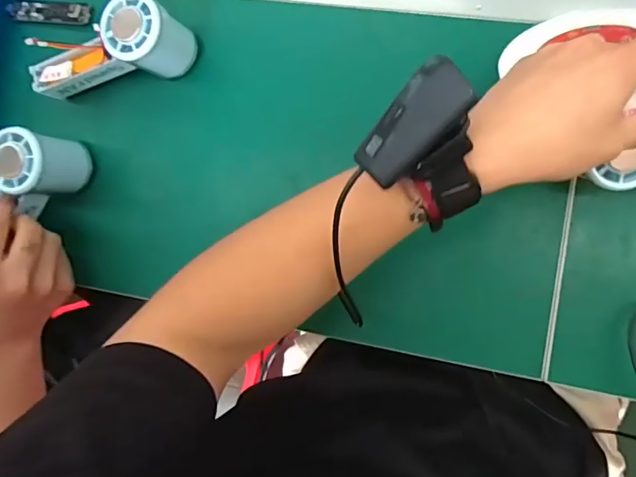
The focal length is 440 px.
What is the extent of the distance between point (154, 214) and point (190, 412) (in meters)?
0.23

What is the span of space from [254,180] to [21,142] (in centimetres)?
19.6

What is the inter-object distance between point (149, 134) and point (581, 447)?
0.54 meters

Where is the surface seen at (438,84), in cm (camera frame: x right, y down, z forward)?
(6.2, -7.9, 21.7)

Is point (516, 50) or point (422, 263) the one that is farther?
point (422, 263)

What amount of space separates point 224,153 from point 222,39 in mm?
109

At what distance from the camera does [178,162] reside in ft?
1.50

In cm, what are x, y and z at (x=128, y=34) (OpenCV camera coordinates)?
(-16.0, -17.5, 39.1)

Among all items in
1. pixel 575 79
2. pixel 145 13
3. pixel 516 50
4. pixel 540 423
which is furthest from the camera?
pixel 540 423

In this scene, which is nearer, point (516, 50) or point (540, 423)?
point (516, 50)

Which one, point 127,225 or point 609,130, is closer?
point 609,130

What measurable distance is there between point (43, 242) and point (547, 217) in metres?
0.45

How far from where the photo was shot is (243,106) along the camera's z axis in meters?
0.44

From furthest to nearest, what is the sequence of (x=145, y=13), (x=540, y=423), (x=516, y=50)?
(x=540, y=423)
(x=145, y=13)
(x=516, y=50)

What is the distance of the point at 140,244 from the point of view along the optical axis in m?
0.45

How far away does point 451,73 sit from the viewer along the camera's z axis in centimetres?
21.5

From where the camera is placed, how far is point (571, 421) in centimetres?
44.5

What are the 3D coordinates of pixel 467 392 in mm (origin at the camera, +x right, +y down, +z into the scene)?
(142, 144, 413)

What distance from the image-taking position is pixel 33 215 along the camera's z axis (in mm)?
447

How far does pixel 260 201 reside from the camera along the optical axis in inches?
17.58

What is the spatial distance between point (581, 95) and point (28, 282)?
16.90 inches

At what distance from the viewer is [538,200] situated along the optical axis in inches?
15.22

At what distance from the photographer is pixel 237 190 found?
44.6 centimetres
